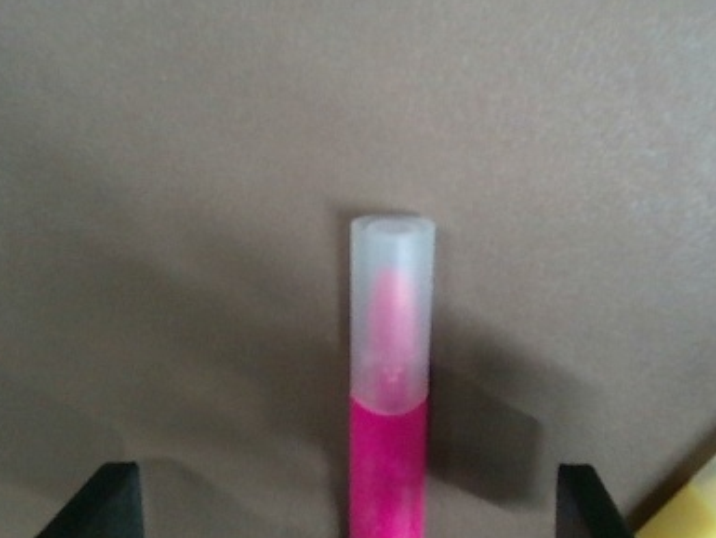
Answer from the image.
The range from the camera to the spot at (222, 399) is 15.1 centimeters.
A straight line from the spot at (610, 403) to the pink marker at (391, 520) would be 5.1 centimeters long.
The pink marker at (391, 520) appears at a camera distance of 14.7 centimeters.
The range from the camera to the spot at (610, 403) is 14.8 centimeters.
The camera is separated from the spot at (696, 349) by 14.4 centimeters.
Looking through the camera, the spot at (674, 518) is about 14.9 centimeters away.
